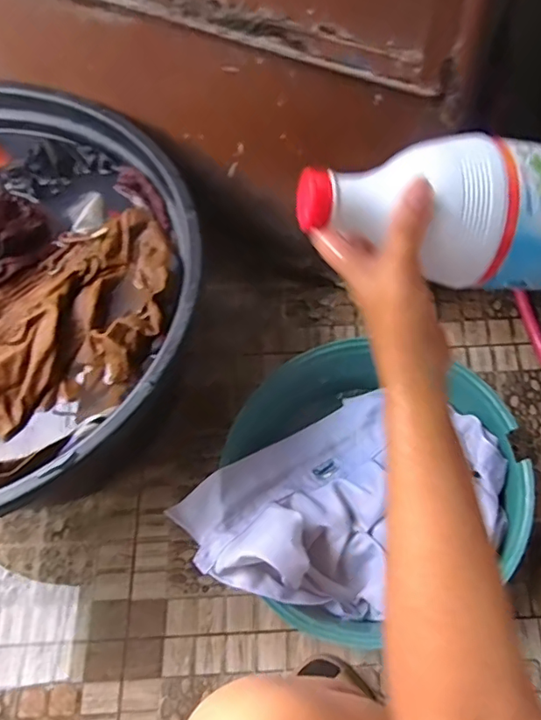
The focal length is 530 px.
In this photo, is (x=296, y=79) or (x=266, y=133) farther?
(x=266, y=133)

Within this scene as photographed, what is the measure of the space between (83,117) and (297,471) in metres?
0.515

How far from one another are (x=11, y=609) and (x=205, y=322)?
465 mm

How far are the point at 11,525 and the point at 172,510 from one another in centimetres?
27.5

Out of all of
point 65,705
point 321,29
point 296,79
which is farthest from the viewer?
point 65,705

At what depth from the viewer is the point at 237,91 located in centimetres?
63.6

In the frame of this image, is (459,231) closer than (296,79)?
Yes

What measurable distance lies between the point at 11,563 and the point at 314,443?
0.427 metres

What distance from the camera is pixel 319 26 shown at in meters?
0.518

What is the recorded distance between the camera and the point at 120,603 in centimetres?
69.1

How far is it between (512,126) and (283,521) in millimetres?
704

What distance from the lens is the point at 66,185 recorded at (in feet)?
2.481

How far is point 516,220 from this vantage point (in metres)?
0.292

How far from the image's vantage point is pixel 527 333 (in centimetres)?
78.5

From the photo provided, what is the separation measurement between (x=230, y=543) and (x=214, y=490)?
69 millimetres

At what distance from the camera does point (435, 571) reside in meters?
0.257

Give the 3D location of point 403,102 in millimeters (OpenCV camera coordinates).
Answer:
(133, -242, 531)

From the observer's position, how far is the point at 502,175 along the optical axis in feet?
0.963

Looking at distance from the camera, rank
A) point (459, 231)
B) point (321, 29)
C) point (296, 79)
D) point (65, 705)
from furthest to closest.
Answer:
point (65, 705)
point (296, 79)
point (321, 29)
point (459, 231)

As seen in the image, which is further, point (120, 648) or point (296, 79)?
point (120, 648)

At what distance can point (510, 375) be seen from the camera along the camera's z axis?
767 millimetres

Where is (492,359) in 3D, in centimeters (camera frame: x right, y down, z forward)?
(34.9, 0.2, 78.8)

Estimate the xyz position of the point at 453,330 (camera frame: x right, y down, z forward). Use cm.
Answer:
(29.3, -4.2, 81.4)
